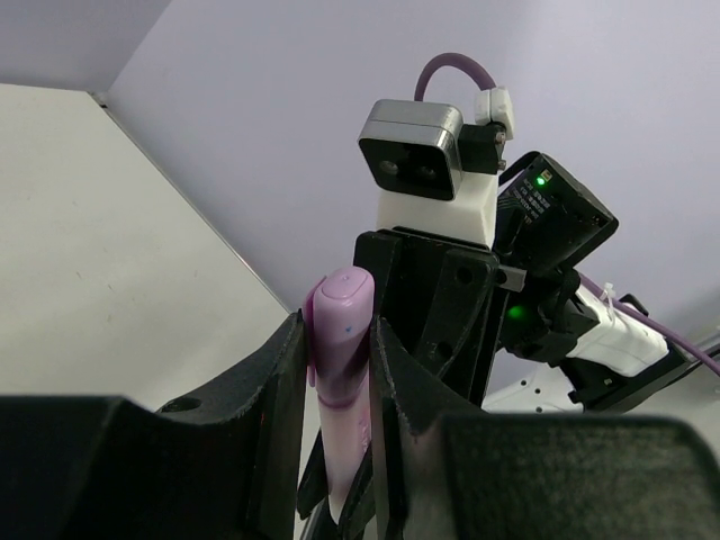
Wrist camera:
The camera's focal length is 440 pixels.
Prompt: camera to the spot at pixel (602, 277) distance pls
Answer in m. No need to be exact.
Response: Around 0.76 metres.

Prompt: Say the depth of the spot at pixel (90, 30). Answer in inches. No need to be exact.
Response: It's about 26 inches away.

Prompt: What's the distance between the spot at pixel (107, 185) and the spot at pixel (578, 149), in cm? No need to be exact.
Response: About 73 centimetres, straight-line.

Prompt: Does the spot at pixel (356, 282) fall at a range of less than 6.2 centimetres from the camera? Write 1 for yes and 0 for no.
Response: 0

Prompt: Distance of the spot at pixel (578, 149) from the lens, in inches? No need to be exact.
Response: It's about 28 inches away.

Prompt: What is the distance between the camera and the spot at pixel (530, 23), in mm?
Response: Approximately 656 millimetres.

